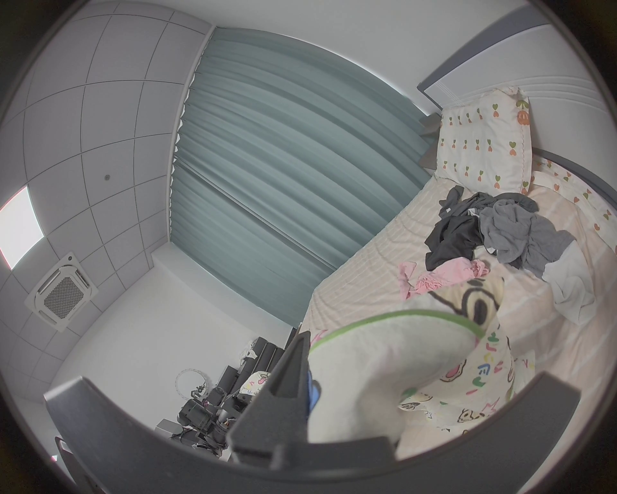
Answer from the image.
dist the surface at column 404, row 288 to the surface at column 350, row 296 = 476 millimetres
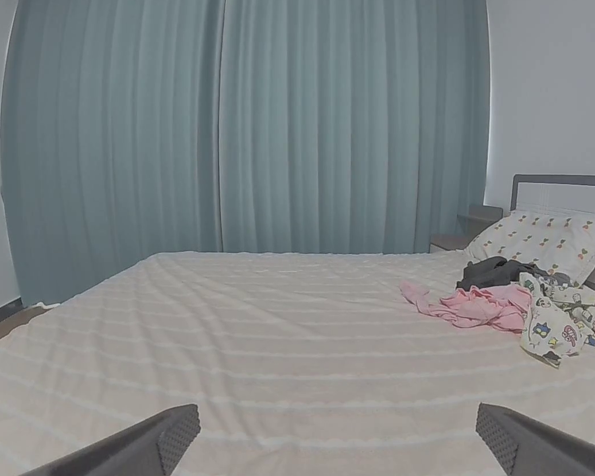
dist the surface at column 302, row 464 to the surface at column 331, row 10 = 2046 millimetres
